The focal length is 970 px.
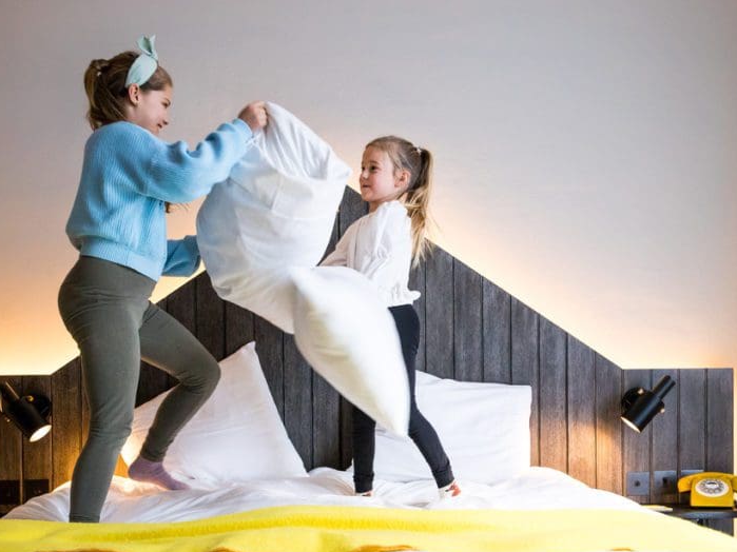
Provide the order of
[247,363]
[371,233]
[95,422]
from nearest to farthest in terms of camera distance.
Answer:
[95,422], [371,233], [247,363]

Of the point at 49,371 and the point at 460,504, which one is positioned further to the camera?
the point at 49,371

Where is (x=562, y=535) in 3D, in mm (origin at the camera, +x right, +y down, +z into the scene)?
(317, 426, 1591)

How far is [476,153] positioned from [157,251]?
1477 millimetres

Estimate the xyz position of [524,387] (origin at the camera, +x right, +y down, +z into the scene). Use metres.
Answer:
(0.51, 0.36, 3.17)

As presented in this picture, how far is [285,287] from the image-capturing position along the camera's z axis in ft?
7.36

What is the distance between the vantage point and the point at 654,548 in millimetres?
1535

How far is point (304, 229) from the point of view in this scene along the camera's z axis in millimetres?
2256

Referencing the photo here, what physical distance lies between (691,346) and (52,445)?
219 centimetres

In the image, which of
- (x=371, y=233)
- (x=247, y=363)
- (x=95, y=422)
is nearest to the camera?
(x=95, y=422)

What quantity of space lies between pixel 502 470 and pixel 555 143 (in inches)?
46.4

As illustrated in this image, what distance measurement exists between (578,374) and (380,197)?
932 millimetres

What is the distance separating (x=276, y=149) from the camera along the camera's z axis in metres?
2.30

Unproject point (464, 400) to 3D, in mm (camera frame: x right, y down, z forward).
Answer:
(304, 396, 3081)

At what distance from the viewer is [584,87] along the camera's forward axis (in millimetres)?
3464

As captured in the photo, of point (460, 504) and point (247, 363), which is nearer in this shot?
point (460, 504)

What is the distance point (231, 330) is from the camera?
3.17 m

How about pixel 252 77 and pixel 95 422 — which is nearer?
pixel 95 422

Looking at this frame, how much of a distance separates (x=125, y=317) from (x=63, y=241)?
1227 millimetres

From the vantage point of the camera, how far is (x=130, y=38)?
11.0ft

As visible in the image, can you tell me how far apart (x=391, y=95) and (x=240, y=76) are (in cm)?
52

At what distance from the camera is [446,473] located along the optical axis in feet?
8.17

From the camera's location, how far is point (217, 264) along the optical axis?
7.67 ft
